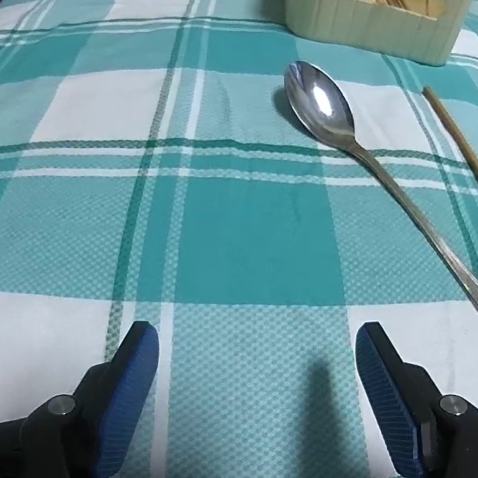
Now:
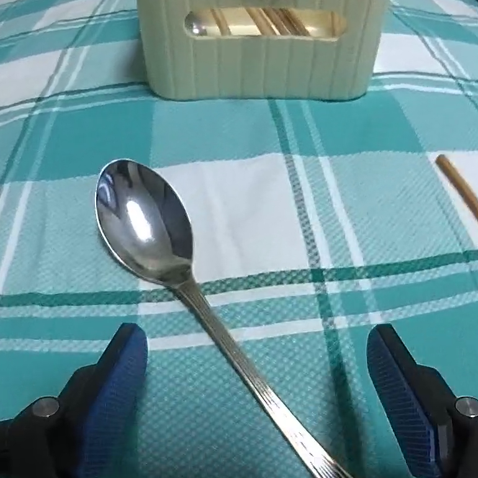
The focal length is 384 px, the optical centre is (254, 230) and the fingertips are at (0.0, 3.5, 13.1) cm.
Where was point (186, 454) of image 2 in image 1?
[374, 251]
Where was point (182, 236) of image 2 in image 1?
[349, 117]
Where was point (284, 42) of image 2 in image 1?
[401, 13]
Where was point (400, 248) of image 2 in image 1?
out of view
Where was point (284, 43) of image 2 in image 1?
[401, 14]
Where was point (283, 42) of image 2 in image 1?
[400, 13]
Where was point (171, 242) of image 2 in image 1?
[345, 118]
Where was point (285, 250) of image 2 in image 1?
[416, 140]
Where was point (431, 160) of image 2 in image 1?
out of view
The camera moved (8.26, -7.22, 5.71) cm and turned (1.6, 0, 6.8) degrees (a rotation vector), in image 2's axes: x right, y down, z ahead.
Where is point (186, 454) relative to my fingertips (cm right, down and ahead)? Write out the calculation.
Match in image 1: (374, 251)
Lens distortion: too large to triangulate
Depth by eye ≈ 12.0 cm
Right of the camera ≈ -2.4 cm
Down from the camera ≈ 8.1 cm
From the fingertips = (right, down, depth) - fingertips = (-2.4, 8.1, 12.0) - (0.0, 3.5, 13.1) = (-2.4, 4.6, -1.1) cm
Would the fingertips close on that exact spot? no
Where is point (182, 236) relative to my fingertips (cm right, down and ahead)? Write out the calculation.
Match in image 1: (349, 117)
Lens distortion: small
With the camera's turn undone = (349, 117) rotated by (-1.6, 0, -6.8) degrees = (335, 118)
Disparity in x = 335 - 182 = 153 px
Pixels from centre = 335 - 254 = 81 px
Depth = (focal length × move right - pixels from centre × move ahead) / disparity = (384 × 8.26 - 81 × 5.71) / 153 = (3171.84 - 462.51) / 153 = 2709.33 / 153 = 17.7 cm
Right of the camera = (x - centre x) × depth / focal length = (182 - 254) × 17.7 / 384 = -3.3 cm
Down from the camera = (y - centre y) × depth / focal length = (236 - 230) × 17.7 / 384 = 0.3 cm
From the fingertips = (right, down, depth) - fingertips = (-3.3, 0.3, 17.7) - (0.0, 3.5, 13.1) = (-3.3, -3.2, 4.6) cm
Would the fingertips close on that exact spot? no
